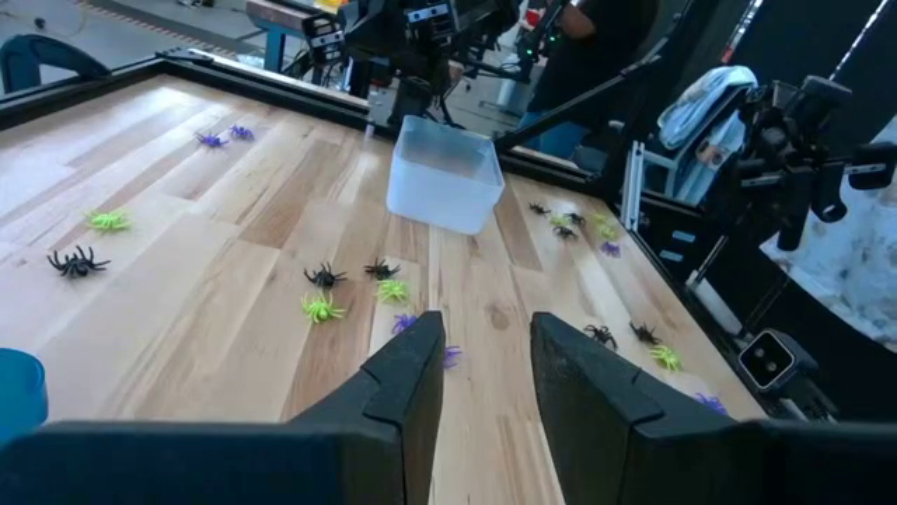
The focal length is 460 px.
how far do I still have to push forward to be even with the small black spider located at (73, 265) Roughly 188 millimeters.
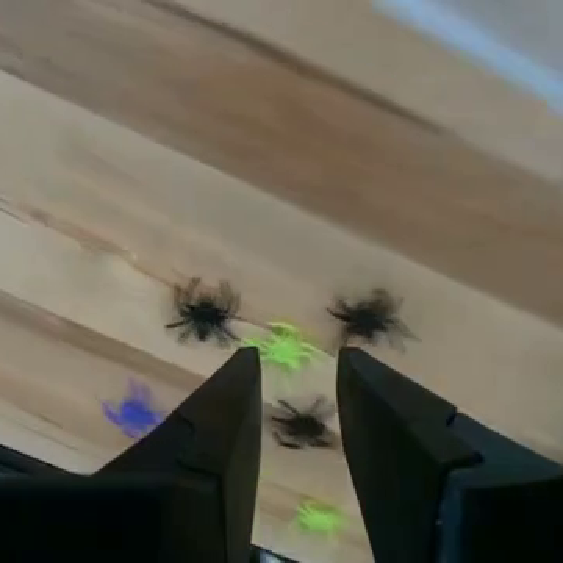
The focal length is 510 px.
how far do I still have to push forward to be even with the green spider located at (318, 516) Roughly 104 millimeters.
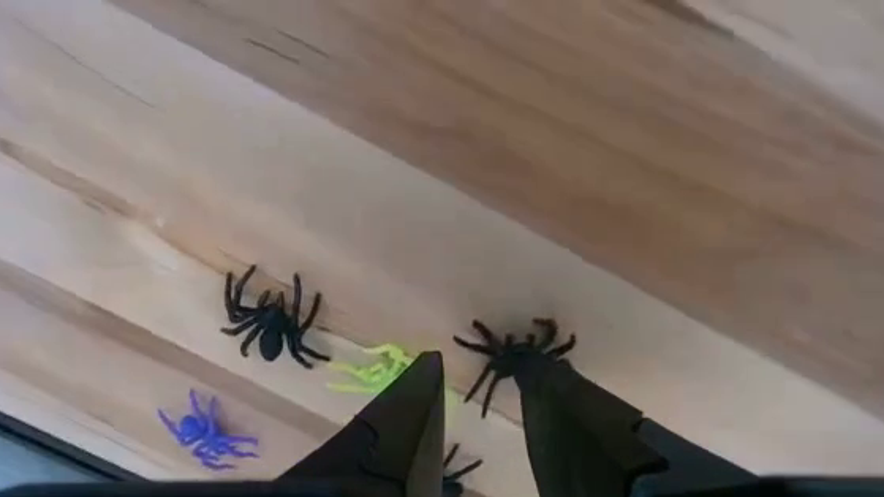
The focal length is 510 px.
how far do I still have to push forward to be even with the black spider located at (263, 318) Roughly 25 millimeters.
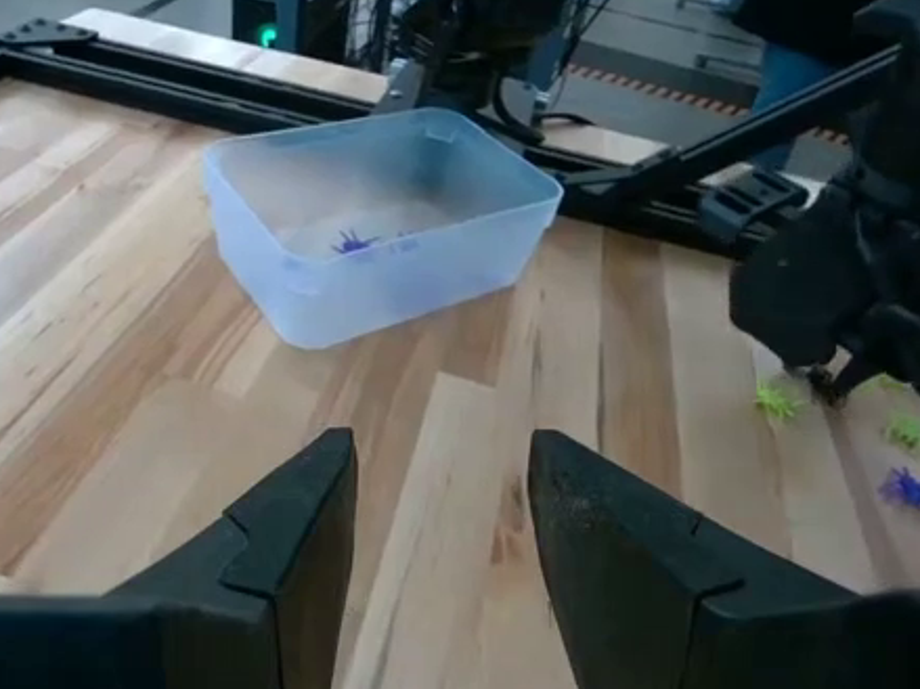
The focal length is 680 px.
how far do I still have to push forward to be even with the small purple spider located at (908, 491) Roughly 210 millimeters.
